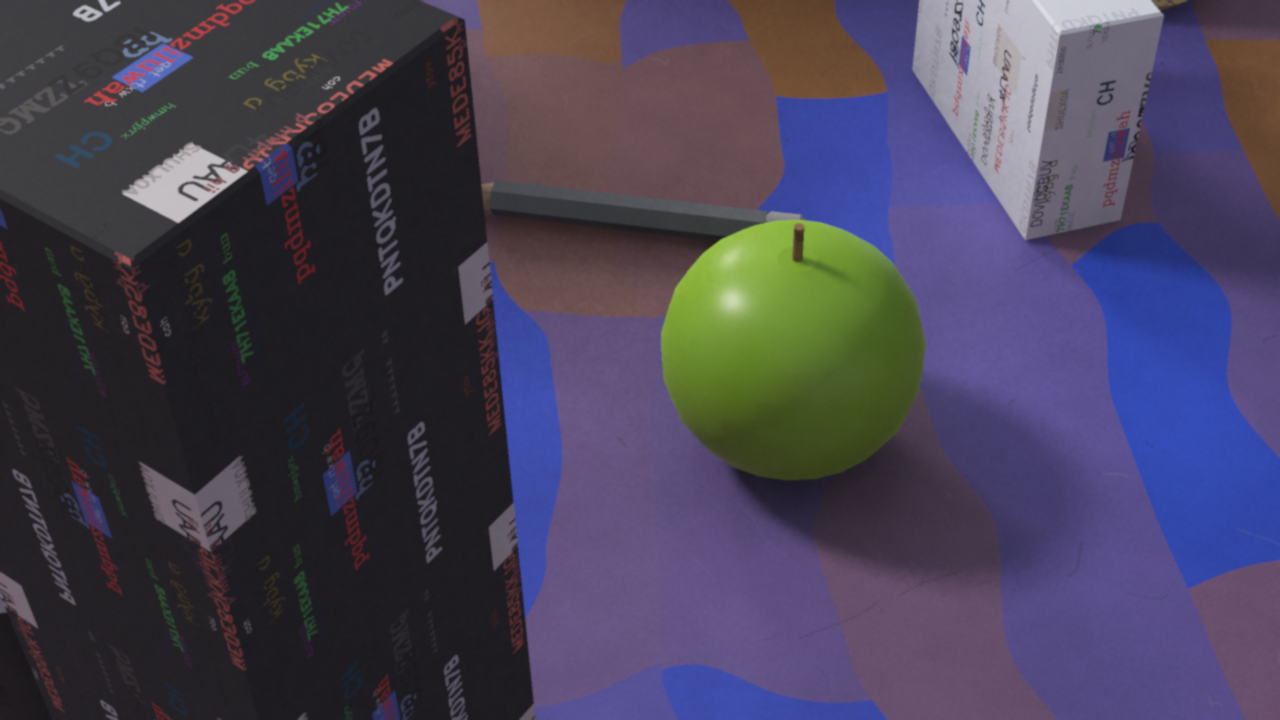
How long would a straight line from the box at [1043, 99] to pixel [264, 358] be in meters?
About 0.296 m
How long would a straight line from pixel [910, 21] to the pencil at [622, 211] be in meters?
About 0.142 m
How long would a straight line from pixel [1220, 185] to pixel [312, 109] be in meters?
About 0.367 m
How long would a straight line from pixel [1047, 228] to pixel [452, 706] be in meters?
About 0.253 m
